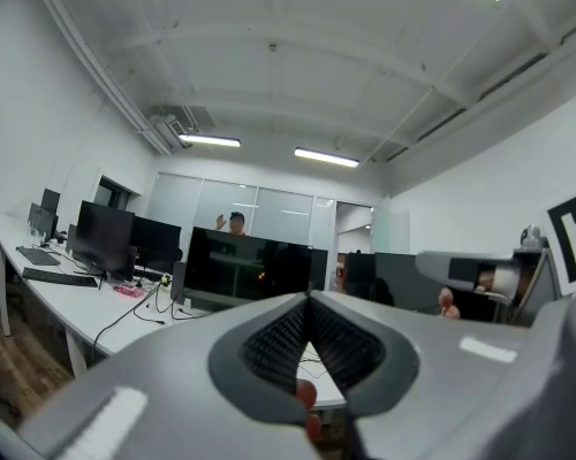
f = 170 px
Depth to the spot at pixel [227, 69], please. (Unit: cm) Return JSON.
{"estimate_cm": 188.7}

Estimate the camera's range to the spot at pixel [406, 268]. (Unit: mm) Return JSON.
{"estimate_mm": 918}

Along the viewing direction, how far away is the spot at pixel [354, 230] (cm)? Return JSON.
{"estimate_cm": 382.4}

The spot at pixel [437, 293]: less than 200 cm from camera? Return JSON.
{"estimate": true}

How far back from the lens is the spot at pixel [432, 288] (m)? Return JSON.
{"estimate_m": 0.910}

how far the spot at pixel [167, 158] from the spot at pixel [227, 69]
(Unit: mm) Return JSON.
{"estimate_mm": 2411}

